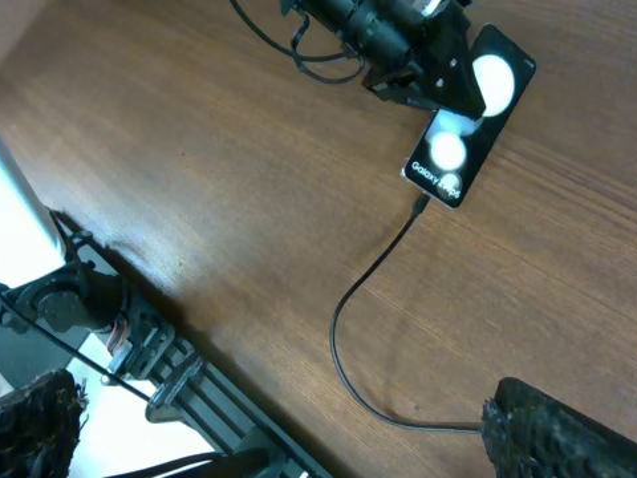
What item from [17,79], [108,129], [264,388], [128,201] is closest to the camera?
[264,388]

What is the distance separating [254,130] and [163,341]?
0.27 metres

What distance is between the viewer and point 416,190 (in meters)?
0.45

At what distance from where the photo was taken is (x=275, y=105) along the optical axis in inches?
20.98

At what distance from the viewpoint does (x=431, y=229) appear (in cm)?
43.3

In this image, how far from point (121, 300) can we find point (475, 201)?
38.3cm

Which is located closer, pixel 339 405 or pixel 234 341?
pixel 339 405

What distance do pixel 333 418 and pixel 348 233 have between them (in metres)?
0.18

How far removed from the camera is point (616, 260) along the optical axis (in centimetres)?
38.2

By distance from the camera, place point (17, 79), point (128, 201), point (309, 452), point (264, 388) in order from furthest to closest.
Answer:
point (17, 79) → point (128, 201) → point (264, 388) → point (309, 452)

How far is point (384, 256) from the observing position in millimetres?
436

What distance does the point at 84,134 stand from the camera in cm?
61.7

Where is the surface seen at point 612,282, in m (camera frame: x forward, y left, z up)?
(0.378, -0.247, -0.036)

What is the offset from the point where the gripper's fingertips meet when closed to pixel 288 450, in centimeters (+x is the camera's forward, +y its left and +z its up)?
(30.1, 2.1, -16.1)

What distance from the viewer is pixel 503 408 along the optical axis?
94 millimetres

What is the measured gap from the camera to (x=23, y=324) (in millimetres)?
364

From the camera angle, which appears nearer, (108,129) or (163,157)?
(163,157)

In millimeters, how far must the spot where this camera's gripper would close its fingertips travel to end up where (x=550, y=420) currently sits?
50

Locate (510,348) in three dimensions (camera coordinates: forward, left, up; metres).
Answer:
(0.384, -0.165, -0.095)

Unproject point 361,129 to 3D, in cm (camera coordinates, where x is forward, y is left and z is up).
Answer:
(48.9, -4.8, 12.3)

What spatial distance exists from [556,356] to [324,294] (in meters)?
0.21

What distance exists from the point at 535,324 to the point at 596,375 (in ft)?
0.18

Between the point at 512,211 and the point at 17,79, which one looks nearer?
the point at 512,211

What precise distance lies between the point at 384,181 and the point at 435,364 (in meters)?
0.19

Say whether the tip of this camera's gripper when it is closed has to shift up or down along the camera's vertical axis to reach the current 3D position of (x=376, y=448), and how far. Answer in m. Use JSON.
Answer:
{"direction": "down", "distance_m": 0.152}

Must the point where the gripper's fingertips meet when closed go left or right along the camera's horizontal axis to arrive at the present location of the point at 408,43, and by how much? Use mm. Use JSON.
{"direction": "right", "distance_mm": 79}

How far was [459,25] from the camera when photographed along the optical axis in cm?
35.1
